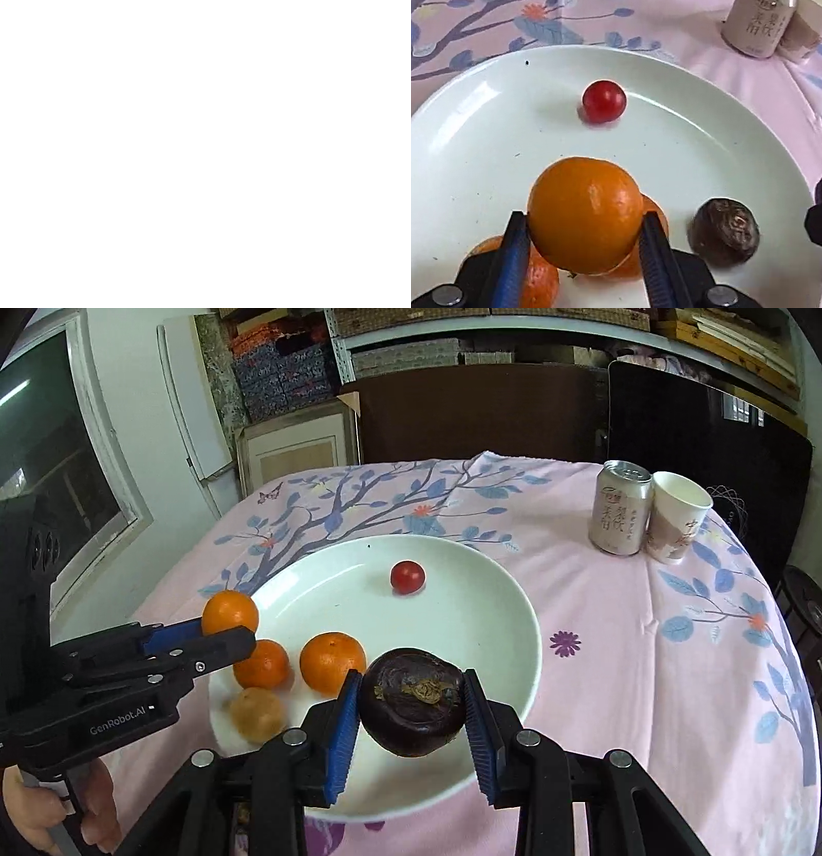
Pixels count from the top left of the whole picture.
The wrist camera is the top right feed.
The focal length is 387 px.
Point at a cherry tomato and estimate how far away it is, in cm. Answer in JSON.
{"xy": [605, 102], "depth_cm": 26.0}
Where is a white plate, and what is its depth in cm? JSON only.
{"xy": [464, 154], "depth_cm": 22.5}
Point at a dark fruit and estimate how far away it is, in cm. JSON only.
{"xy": [724, 233], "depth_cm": 20.1}
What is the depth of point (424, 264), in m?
0.166
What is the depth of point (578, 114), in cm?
27.4
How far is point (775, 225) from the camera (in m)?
0.224
